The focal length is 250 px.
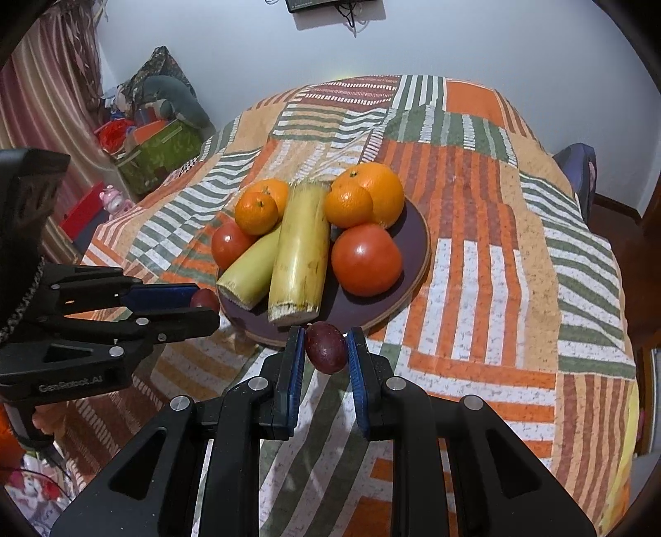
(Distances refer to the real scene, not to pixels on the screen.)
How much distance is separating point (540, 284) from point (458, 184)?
14.9cm

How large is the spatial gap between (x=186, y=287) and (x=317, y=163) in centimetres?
27.4

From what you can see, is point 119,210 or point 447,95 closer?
point 447,95

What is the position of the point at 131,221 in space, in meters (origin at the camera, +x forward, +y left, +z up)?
(0.320, 0.309, 0.084)

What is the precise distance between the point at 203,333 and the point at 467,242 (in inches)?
8.27

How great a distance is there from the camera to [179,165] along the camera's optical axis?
1232mm

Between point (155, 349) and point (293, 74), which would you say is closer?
point (155, 349)

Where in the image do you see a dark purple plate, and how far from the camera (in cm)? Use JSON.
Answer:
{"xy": [417, 243], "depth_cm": 18.9}

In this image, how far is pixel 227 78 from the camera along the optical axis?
103.0 cm

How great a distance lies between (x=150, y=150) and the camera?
1.035 m

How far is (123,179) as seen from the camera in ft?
3.887

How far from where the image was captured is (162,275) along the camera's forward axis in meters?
0.276

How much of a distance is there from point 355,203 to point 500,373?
0.148m

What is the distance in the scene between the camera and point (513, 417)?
0.104 m

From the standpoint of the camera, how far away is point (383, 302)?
0.541 feet

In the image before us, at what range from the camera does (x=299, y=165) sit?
348 mm

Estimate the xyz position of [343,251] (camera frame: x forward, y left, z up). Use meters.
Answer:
(0.166, -0.013, 0.015)

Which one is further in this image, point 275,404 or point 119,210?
point 119,210
